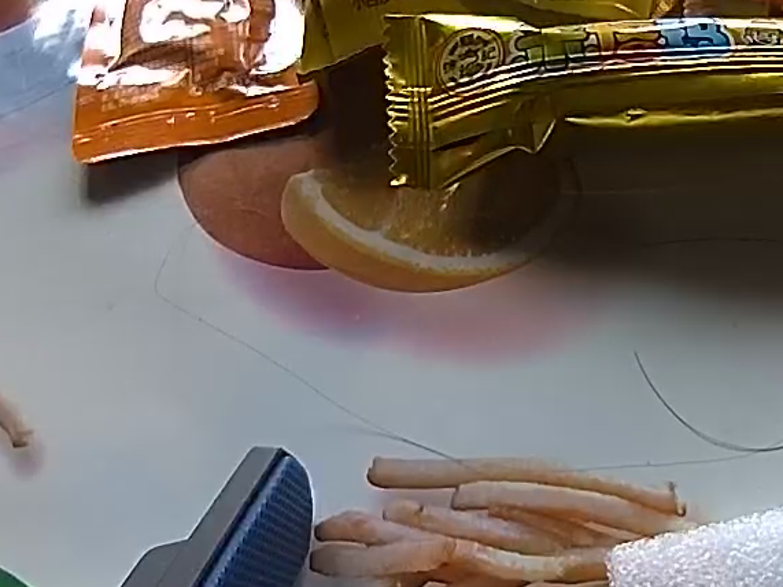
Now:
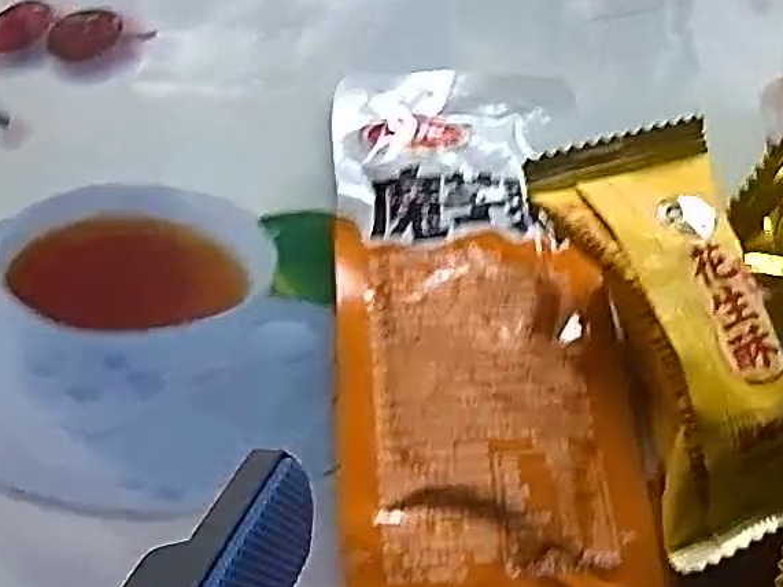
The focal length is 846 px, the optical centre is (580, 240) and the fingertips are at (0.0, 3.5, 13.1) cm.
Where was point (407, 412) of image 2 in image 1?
[134, 21]
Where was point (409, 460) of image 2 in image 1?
[130, 43]
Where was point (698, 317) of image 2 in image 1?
out of view
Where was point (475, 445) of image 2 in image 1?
[175, 22]
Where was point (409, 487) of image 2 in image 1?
[127, 55]
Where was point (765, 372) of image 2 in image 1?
out of view
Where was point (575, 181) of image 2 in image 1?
out of view
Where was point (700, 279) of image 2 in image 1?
out of view
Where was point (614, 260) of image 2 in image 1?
out of view
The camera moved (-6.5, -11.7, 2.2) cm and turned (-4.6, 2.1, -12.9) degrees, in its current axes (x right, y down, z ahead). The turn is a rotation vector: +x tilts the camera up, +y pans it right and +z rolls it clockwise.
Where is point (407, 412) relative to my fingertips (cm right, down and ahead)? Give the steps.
In image 1: (134, 21)
Lens distortion: too large to triangulate
Depth by eye ~ 14.0 cm
Right of the camera = (x - centre x) * depth / focal length = (407 - 580) * 14.0 / 846 = -2.9 cm
Down from the camera = (y - centre y) * depth / focal length = (412 - 240) * 14.0 / 846 = 2.8 cm
From the fingertips = (right, down, depth) - fingertips = (-2.9, 2.8, 14.0) - (0.0, 3.5, 13.1) = (-2.9, -0.7, 0.9) cm
Would the fingertips close on that exact spot? maybe
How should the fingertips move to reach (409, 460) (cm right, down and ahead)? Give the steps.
In image 1: (130, 43)
Lens distortion: too large to triangulate
Depth by eye ~ 13.6 cm
Right of the camera ~ -2.9 cm
Down from the camera ~ 3.7 cm
From the fingertips = (right, down, depth) - fingertips = (-2.9, 3.7, 13.6) - (0.0, 3.5, 13.1) = (-2.9, 0.2, 0.5) cm
Would the fingertips close on that exact spot? maybe
